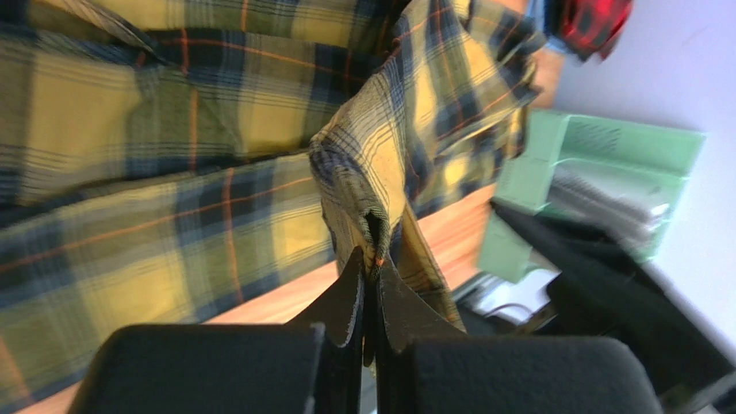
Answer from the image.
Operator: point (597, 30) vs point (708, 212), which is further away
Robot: point (708, 212)
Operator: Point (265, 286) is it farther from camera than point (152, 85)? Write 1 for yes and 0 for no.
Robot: 1
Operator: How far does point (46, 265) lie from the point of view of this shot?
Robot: 0.198 m
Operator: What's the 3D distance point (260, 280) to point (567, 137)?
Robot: 0.754 m
